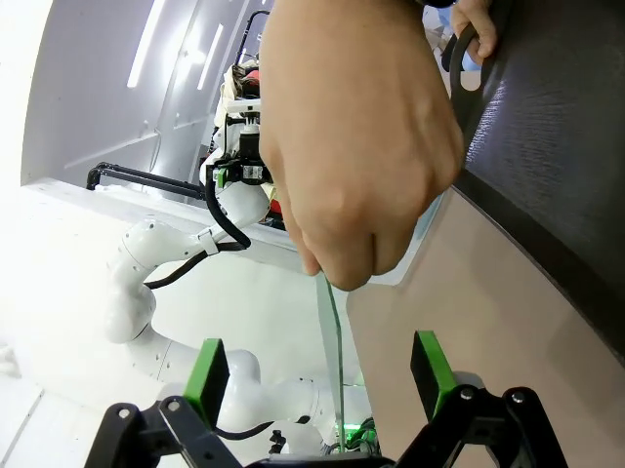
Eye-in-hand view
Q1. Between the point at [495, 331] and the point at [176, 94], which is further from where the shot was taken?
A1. point at [176, 94]

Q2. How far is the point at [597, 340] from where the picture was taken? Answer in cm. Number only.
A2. 21

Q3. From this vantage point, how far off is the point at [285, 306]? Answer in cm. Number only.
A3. 191

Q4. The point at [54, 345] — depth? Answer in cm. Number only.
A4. 205

